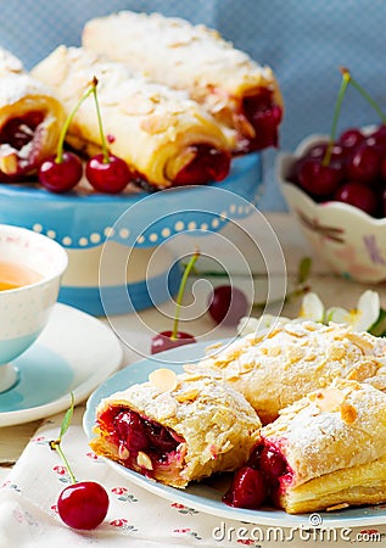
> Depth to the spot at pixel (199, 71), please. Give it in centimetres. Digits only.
81.4
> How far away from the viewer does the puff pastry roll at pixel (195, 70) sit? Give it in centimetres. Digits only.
81.5
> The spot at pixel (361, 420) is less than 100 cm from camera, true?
Yes.
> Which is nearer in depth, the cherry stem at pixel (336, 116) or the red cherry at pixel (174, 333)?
red cherry
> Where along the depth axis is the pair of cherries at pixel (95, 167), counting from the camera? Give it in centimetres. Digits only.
74.6
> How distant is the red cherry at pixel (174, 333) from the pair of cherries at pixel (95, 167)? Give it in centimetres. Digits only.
9.8
